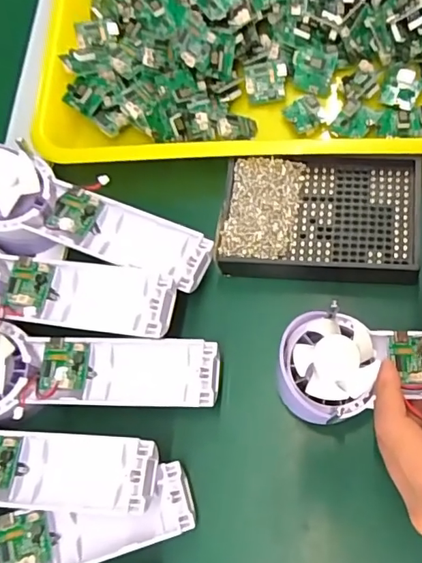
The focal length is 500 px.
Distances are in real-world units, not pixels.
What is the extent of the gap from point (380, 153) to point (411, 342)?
142 millimetres

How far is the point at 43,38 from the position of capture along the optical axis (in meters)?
0.448

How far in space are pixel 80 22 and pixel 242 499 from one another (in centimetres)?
39.4

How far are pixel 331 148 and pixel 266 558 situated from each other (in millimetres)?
276

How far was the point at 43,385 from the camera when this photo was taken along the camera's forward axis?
0.332m

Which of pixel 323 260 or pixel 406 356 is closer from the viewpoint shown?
pixel 406 356

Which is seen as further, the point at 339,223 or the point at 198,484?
the point at 339,223

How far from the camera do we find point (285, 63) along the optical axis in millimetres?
412

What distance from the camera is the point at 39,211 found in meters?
0.381

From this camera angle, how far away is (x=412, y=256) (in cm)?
32.7

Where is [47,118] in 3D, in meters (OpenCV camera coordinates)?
(-0.109, -0.111, 0.417)

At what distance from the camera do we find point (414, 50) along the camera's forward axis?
0.393 meters

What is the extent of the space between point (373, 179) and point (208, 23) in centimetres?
16.9

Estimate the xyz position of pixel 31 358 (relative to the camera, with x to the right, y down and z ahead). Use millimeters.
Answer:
(-108, 54, 344)

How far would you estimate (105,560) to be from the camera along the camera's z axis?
0.285 m

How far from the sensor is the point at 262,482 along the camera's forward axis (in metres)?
0.305

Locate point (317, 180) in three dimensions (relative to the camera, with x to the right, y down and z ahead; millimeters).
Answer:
(81, -69, 368)

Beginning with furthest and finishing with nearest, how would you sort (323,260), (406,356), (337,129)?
(337,129)
(323,260)
(406,356)

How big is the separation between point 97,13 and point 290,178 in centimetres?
21.7

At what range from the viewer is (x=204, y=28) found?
1.324ft

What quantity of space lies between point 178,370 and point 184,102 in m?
0.206

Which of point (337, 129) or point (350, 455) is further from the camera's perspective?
point (337, 129)

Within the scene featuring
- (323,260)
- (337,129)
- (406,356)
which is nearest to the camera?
(406,356)
